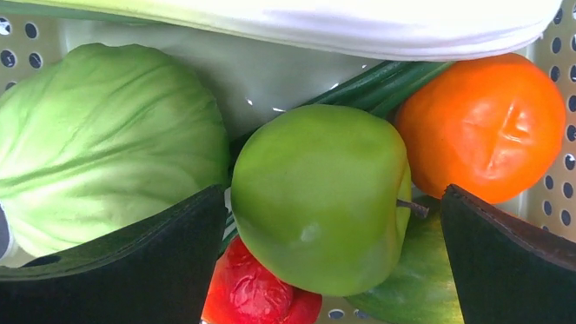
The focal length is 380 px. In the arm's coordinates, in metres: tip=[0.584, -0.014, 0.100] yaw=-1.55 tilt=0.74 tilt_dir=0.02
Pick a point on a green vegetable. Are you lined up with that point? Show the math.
Green vegetable: pixel (102, 141)
Going straight down, the gripper lands at: (332, 191)
Gap right in the image ≈ -0.084 m
Gap up in the image ≈ 0.022 m
Image right, in the arm's axes = (cos(yaw), sin(yaw)) = (cos(-1.55), sin(-1.55)) = (0.021, -1.000)
Image up, in the arm's axes = (-sin(yaw), cos(yaw)) = (1.000, 0.021)
Move = gap right * image right + gap up * image up = -0.084 * (0.021, -1.000) + 0.022 * (1.000, 0.021) = (0.020, 0.084) m
Goal = tip + move = (0.584, -0.014) + (0.020, 0.084) = (0.604, 0.070) m
Distance to move = sqrt(0.020^2 + 0.084^2) = 0.086 m
Lined up (within 0.02 m)? 0.086 >= 0.02, so no
